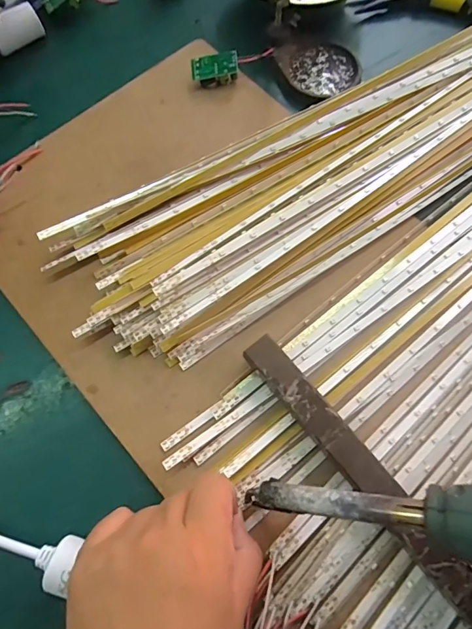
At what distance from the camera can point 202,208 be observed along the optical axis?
1.020ft

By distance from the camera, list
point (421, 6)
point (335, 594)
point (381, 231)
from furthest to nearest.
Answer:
point (421, 6) > point (381, 231) > point (335, 594)

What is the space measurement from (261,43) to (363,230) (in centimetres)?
20.0

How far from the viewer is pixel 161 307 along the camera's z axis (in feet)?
0.911

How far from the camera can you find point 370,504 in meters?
0.198

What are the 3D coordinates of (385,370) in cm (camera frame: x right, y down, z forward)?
(9.9, 3.7, 28.0)

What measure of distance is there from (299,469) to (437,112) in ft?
0.939

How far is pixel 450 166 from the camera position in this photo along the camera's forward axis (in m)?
0.330

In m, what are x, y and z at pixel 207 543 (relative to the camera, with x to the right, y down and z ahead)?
(-0.013, 0.107, 0.197)

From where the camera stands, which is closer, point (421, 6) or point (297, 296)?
point (297, 296)

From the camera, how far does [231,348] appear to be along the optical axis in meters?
0.286

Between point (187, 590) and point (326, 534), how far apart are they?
0.323 feet

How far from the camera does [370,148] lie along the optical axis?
31.9 centimetres

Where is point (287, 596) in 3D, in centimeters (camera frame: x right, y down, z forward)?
(2.9, 15.8, 23.6)

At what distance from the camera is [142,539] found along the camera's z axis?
0.646ft

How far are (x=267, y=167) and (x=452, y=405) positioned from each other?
21.1cm

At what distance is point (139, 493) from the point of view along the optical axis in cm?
25.5

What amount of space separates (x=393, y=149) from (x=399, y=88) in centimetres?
5.8

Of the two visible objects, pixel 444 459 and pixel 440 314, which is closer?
pixel 444 459

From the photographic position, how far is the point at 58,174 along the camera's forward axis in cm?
33.1

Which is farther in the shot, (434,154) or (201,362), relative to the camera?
(434,154)

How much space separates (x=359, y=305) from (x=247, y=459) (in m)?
0.130

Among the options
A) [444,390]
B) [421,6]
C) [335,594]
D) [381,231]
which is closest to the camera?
[335,594]
